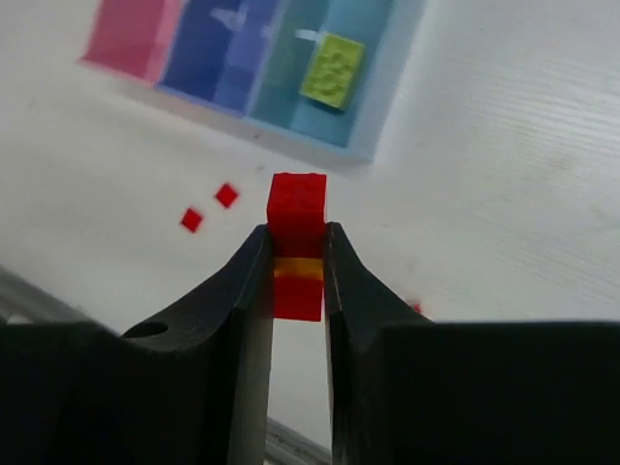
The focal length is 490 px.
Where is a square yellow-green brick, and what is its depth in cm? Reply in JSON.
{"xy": [334, 67], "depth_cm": 34.9}
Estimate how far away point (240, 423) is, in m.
0.07
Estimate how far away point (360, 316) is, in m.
0.08
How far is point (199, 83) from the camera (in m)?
0.38
